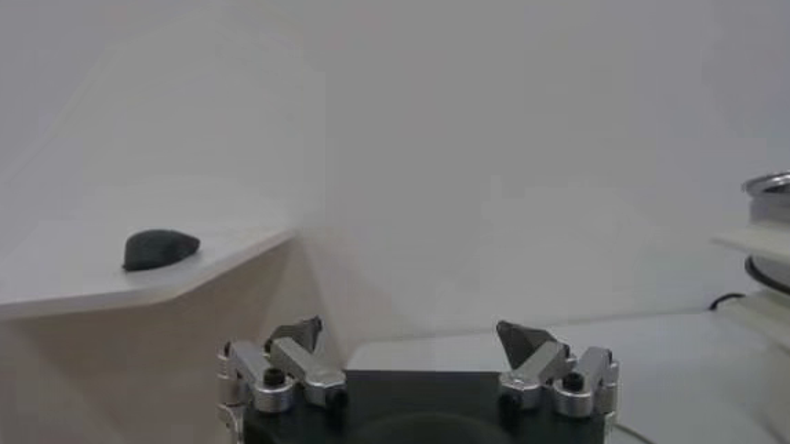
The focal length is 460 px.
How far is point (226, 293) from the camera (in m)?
0.763
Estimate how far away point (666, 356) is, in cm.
55.8
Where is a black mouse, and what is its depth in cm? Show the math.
Pixel: (157, 247)
Opposite edges: (126, 253), (199, 242)
Apparent span = √((199 − 126)² + (253 − 242)²) = 74 px
Physical span ≈ 8.3 cm
Distance from the camera = focal length × physical span ÷ apparent span = 460 × 8.3 ÷ 74 = 51.6 cm
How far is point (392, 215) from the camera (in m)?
0.708
